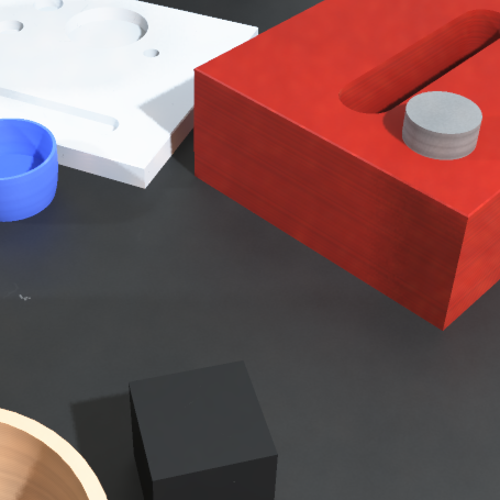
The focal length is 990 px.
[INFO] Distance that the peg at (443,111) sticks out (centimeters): 1.0cm
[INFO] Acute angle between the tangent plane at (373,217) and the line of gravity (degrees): 0°
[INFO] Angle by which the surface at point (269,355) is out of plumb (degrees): 90°
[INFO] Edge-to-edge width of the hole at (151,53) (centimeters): 0.7cm
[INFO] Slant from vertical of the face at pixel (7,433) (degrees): 2°
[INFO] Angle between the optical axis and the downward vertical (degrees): 48°
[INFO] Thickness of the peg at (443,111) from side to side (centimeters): 2.4cm
